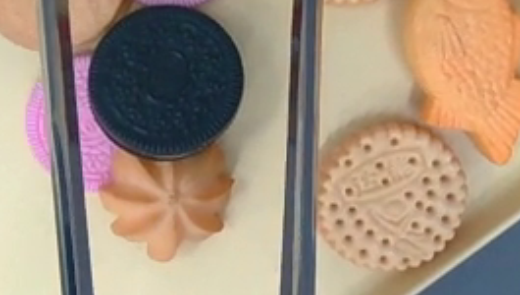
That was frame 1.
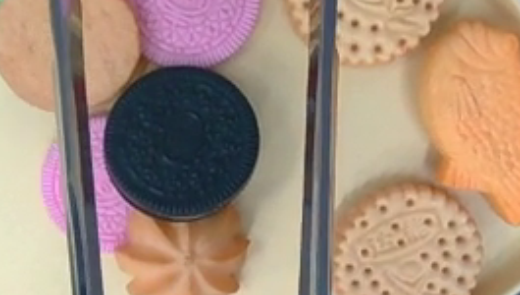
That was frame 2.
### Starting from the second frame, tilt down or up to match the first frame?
down

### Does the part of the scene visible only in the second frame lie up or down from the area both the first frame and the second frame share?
up

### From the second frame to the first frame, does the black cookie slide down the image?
no

